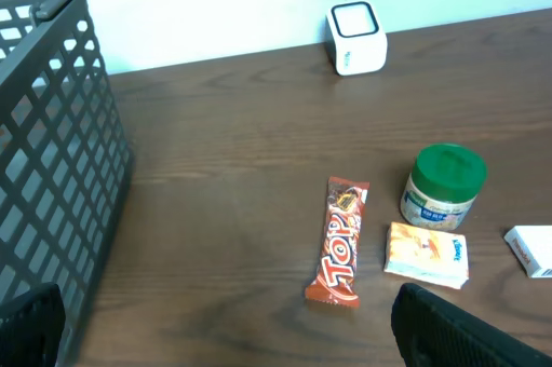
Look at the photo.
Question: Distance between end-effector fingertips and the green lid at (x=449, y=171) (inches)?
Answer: About 14.0 in.

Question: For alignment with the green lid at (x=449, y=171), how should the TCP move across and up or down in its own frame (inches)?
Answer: Right: 9.1 in, then down: 3.2 in.

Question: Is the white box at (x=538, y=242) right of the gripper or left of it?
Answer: Right.

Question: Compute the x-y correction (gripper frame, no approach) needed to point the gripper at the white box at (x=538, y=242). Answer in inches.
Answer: Right: 13.0 in, then down: 5.9 in.

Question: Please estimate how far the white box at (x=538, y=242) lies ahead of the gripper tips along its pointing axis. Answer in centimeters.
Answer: About 22.9 cm.

